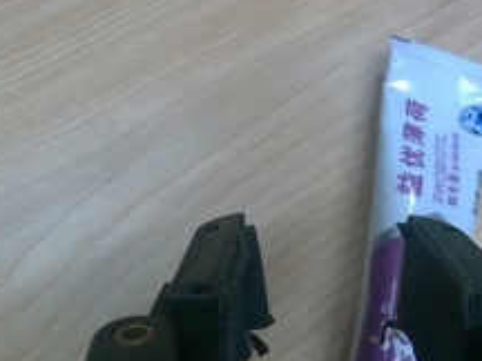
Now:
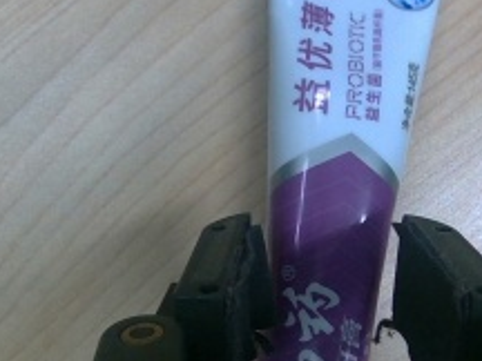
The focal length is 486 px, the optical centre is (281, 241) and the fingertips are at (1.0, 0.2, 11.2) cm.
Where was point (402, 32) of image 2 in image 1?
[473, 149]
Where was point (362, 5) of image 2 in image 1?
[444, 128]
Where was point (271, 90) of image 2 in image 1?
[377, 179]
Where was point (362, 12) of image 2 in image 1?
[444, 133]
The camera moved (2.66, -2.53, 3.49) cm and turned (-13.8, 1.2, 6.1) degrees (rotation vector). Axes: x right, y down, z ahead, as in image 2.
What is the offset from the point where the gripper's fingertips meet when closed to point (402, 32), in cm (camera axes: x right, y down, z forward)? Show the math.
Same point in image 1: (473, 149)
Lens distortion: small
Corrected for the turn = (473, 149) rotated by (13.8, -1.2, -6.1) degrees = (459, -1)
Parallax in x = 459 - 402 = 57 px
Pixels from centre = 459 - 281 = 178 px
Depth = (focal length * move right - pixels from centre * move ahead) / parallax = (486 * 2.66 - 178 * 3.49) / 57 = (1292.76 - 621.22) / 57 = 671.54 / 57 = 11.8 cm
Right of the camera = (x - centre x) * depth / focal length = (402 - 281) * 11.8 / 486 = 2.9 cm
Down from the camera = (y - centre y) * depth / focal length = (32 - 241) * 11.8 / 486 = -5.1 cm
From the fingertips = (right, down, depth) - fingertips = (2.9, -5.1, 11.8) - (1.0, 0.2, 11.2) = (1.9, -5.3, 0.6) cm
Between the fingers? no
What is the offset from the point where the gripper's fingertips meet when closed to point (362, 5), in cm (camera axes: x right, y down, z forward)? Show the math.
Same point in image 1: (444, 128)
Lens distortion: small
Corrected for the turn = (444, 128) rotated by (13.8, -1.2, -6.1) degrees = (427, -22)
Parallax in x = 427 - 362 = 65 px
Pixels from centre = 427 - 281 = 146 px
Depth = (focal length * move right - pixels from centre * move ahead) / parallax = (486 * 2.66 - 146 * 3.49) / 65 = (1292.76 - 509.54) / 65 = 783.22 / 65 = 12.0 cm
Right of the camera = (x - centre x) * depth / focal length = (362 - 281) * 12.0 / 486 = 2.0 cm
Down from the camera = (y - centre y) * depth / focal length = (5 - 241) * 12.0 / 486 = -5.8 cm
From the fingertips = (right, down, depth) - fingertips = (2.0, -5.8, 12.0) - (1.0, 0.2, 11.2) = (1.0, -6.0, 0.8) cm
Between the fingers? no
